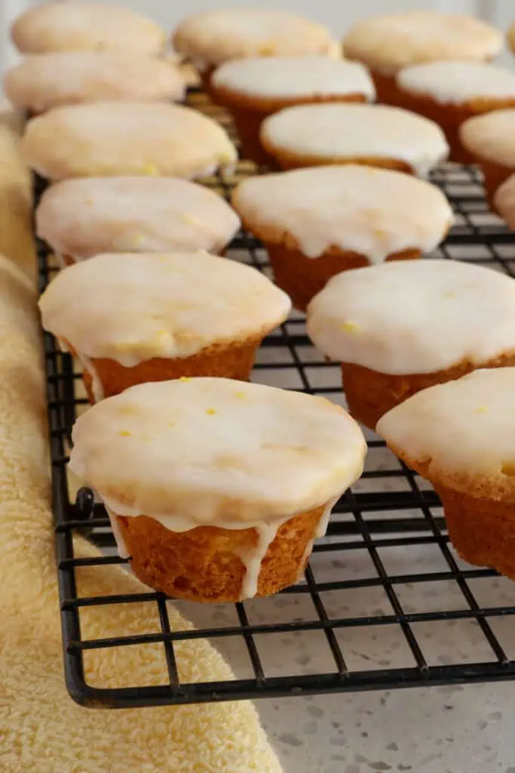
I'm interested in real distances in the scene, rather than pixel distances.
### For the log: distance between point (504,537) and point (14,485)?
Roughly 9.7 cm.

### How far are the glazed muffin located at (218,482) and point (275,404) from each other?
Somewhere around 3.0 cm.

### What's the camera depth reading for point (275,404)?
Its depth is about 31.1 cm.

### distance from camera to the glazed muffin located at (218,482)?
Roughly 28.6 cm from the viewpoint.

